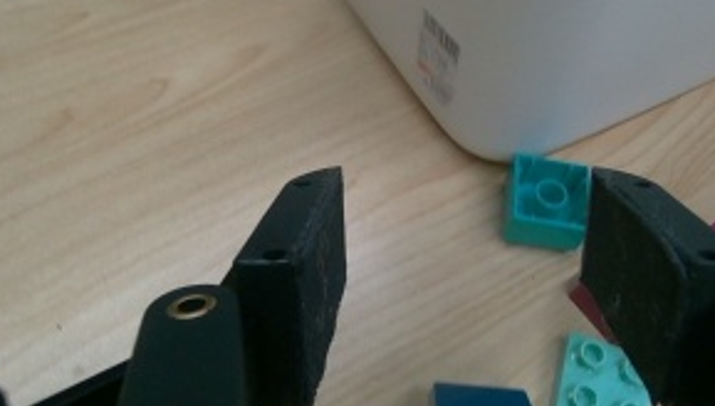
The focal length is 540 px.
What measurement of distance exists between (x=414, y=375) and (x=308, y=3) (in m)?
0.20

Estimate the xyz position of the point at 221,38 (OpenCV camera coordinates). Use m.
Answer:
(-0.069, -0.084, 0.278)

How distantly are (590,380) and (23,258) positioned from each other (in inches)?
8.40

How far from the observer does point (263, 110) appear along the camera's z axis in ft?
0.84

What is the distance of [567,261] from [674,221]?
0.15m

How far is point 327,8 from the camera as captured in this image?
0.958 feet

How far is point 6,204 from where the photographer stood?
227mm

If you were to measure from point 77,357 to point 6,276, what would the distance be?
0.146 feet

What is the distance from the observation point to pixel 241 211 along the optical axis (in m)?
0.23

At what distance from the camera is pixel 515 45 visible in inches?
6.71

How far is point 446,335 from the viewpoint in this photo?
202 millimetres

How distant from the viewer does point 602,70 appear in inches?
7.36

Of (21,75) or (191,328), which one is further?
(21,75)

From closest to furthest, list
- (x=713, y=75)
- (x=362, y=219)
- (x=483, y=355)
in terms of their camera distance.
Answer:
(x=483, y=355)
(x=362, y=219)
(x=713, y=75)

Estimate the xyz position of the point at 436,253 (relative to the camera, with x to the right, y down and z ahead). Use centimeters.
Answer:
(3.3, 2.1, 21.9)

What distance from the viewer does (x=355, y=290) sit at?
0.690ft

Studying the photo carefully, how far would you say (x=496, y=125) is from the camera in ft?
0.68

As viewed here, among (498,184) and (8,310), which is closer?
(8,310)

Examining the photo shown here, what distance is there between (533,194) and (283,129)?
115mm

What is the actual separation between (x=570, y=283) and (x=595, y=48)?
0.311 ft

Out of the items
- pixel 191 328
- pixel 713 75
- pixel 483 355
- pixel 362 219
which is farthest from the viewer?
pixel 713 75

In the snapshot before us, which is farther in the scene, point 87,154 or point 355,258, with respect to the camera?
point 87,154

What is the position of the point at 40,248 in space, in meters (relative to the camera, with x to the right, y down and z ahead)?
(-0.120, 0.017, 0.217)
